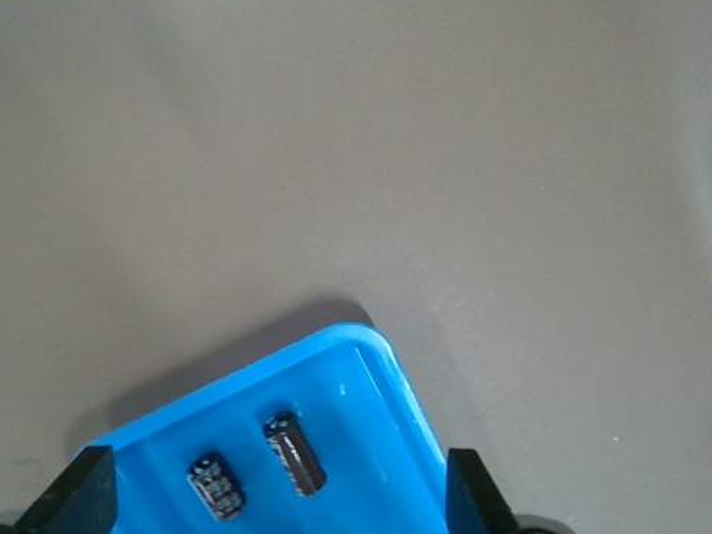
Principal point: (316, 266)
With x right, y down, z forward as the camera axes, give the position of the capacitor relative to the gripper's fingertips in millimeters.
(-6, 80, 264)

